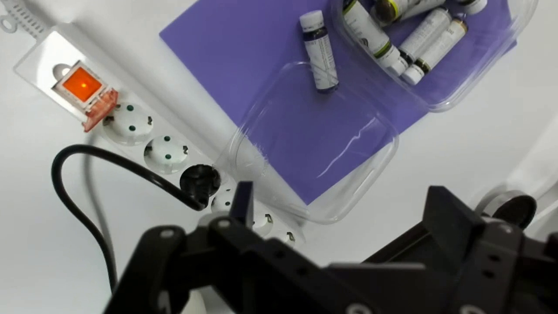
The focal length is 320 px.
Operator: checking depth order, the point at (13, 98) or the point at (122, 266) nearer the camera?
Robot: The point at (13, 98)
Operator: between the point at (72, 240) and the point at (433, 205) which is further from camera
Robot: The point at (72, 240)
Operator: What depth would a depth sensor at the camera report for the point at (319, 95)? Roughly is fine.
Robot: 0.36 m
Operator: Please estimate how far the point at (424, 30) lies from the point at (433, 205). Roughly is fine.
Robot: 0.24 m
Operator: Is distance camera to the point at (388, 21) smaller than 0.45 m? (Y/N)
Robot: Y
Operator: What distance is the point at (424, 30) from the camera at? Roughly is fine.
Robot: 0.33 m
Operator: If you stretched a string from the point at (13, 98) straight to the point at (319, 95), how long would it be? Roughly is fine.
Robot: 0.29 m
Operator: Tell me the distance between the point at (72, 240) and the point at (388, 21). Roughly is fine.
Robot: 0.40 m
